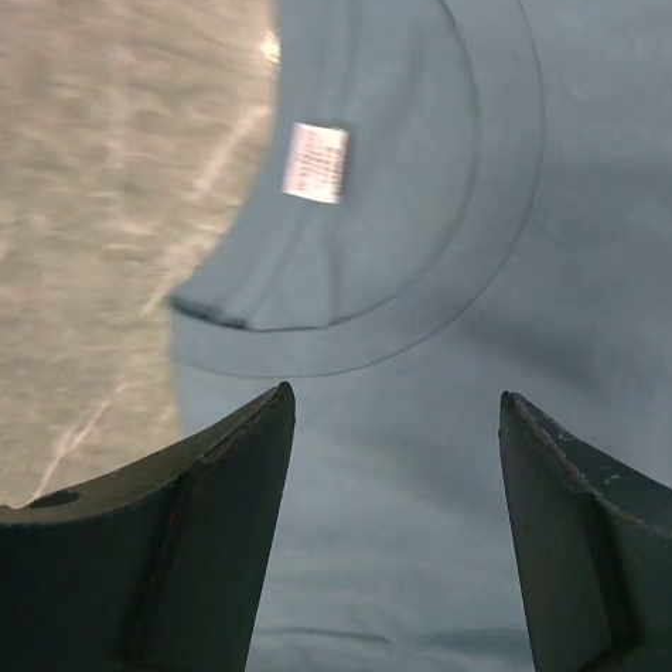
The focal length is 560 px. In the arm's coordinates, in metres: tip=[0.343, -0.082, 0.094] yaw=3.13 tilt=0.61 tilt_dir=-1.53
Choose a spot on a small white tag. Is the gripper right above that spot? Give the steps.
Small white tag: at (316, 161)
Spot straight below the gripper: (412, 326)
Error right in the image ≈ -0.037 m
Error up in the image ≈ 0.065 m
Image right, in the arm's axes = (cos(yaw), sin(yaw)) = (cos(3.13), sin(3.13)) = (-1.000, 0.012)
Image up, in the arm's axes = (-sin(yaw), cos(yaw)) = (-0.012, -1.000)
Move = error right × image right + error up × image up = -0.037 × (-1.000, 0.012) + 0.065 × (-0.012, -1.000) = (0.036, -0.065) m
New position = tip + move = (0.343, -0.082) + (0.036, -0.065) = (0.379, -0.147) m
Distance to move = √(0.036² + (-0.065)²) = 0.074 m
Lined up (within 0.02 m)? 0.074 ≥ 0.02, so no
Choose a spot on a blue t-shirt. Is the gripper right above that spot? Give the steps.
Blue t-shirt: at (603, 215)
Spot straight below the gripper: (412, 326)
Error right in the image ≈ 0.071 m
Error up in the image ≈ 0.045 m
Image right, in the arm's axes = (cos(yaw), sin(yaw)) = (cos(3.13), sin(3.13)) = (-1.000, 0.012)
Image up, in the arm's axes = (-sin(yaw), cos(yaw)) = (-0.012, -1.000)
Move = error right × image right + error up × image up = 0.071 × (-1.000, 0.012) + 0.045 × (-0.012, -1.000) = (-0.072, -0.044) m
New position = tip + move = (0.343, -0.082) + (-0.072, -0.044) = (0.271, -0.126) m
Distance to move = √((-0.072)² + (-0.044)²) = 0.084 m
Lined up (within 0.02 m)? 0.084 ≥ 0.02, so no
